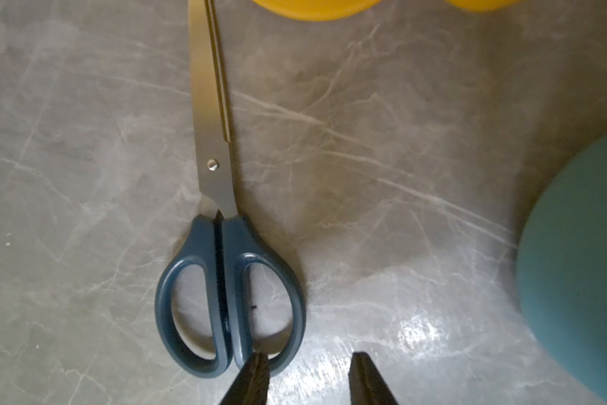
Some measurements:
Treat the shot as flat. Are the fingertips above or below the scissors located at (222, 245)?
below

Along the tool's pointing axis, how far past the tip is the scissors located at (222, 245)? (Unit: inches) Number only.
1.5

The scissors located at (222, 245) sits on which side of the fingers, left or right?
left

